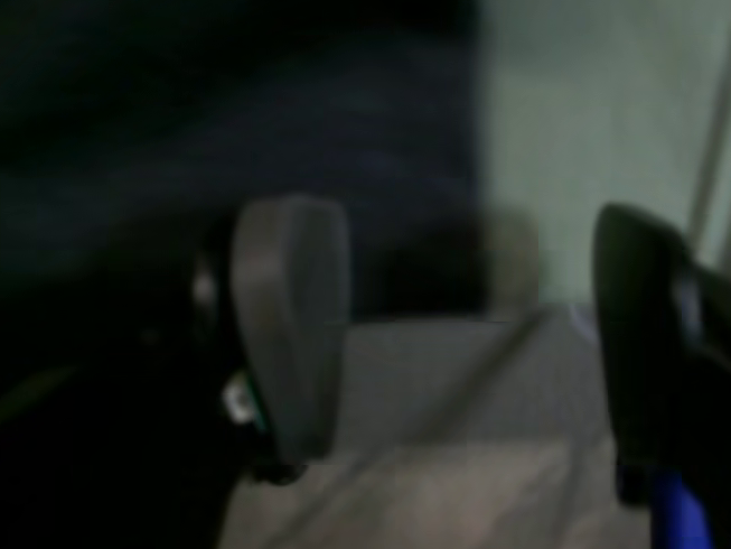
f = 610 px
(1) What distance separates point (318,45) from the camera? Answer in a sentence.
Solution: In this image, the depth of point (318,45) is roughly 12.2cm.
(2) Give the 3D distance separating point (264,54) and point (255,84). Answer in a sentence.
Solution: As the crow flies, point (264,54) to point (255,84) is 0.6cm.
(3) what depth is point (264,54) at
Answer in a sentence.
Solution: The camera sees point (264,54) at a depth of 12.3cm.
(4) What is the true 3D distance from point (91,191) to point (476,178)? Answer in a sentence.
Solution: The 3D distance between point (91,191) and point (476,178) comes to 7.8cm.
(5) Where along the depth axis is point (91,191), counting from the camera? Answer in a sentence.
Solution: The scene depth at point (91,191) is 13.5cm.
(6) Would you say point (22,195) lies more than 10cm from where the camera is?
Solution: Yes.
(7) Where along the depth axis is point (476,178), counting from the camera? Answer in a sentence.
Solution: As far as I can tell, point (476,178) is 12.9cm from the camera.
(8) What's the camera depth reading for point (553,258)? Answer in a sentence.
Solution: In camera coordinates, point (553,258) has a depth of 13.3cm.
